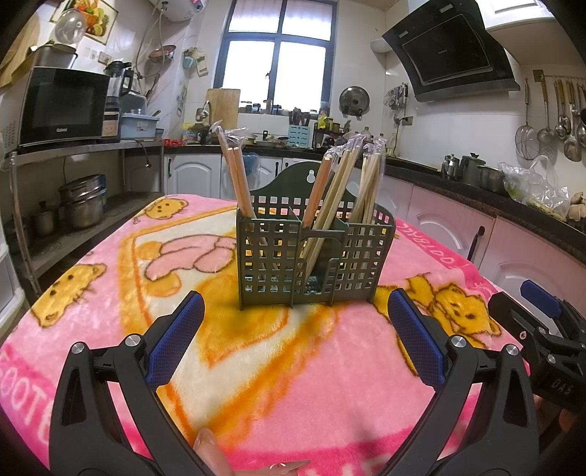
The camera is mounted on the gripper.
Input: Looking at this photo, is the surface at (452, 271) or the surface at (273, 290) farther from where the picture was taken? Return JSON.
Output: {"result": "surface at (452, 271)"}
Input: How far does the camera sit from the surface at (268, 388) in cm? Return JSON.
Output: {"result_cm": 15.1}
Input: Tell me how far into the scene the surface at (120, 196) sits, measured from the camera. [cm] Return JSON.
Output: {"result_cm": 119.1}
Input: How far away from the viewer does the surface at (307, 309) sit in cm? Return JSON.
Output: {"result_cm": 25.5}
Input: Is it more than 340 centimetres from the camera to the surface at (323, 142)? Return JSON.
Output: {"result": false}
